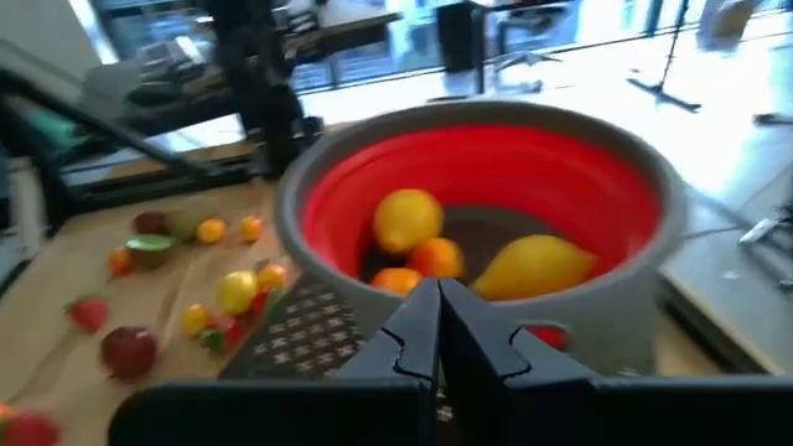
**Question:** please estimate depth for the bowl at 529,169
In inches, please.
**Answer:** 10.8 inches

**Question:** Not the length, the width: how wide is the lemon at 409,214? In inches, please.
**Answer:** 1.8 inches

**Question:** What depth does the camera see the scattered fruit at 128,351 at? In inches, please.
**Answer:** 14.4 inches

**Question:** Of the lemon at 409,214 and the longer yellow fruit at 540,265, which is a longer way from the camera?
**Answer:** the lemon

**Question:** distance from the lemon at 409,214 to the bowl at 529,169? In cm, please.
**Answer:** 9.2 centimeters

